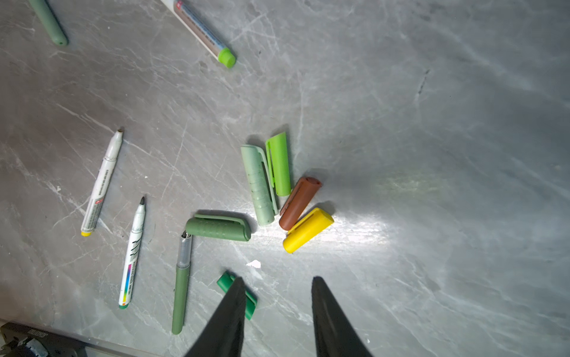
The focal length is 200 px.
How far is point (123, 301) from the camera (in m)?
0.222
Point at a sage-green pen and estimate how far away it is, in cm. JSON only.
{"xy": [183, 265], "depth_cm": 18.7}
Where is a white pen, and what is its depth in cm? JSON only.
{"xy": [109, 160], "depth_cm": 19.0}
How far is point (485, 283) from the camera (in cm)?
12.7
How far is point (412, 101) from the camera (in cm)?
12.0
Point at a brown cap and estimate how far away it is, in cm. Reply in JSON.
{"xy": [307, 186], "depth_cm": 13.8}
